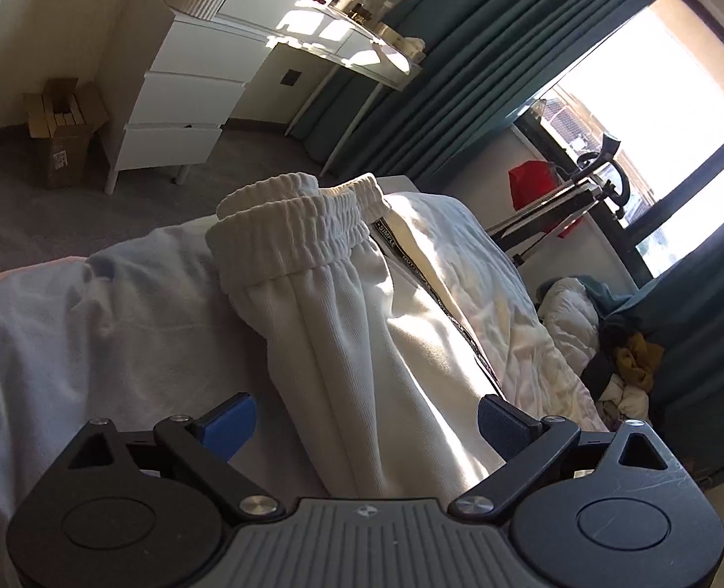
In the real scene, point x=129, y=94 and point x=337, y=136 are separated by 46.1 inches, point to point.
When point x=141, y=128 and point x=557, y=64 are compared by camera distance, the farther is point x=557, y=64.
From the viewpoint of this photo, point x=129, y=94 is 28.7 inches away.
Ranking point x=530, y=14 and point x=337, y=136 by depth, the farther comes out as point x=337, y=136.
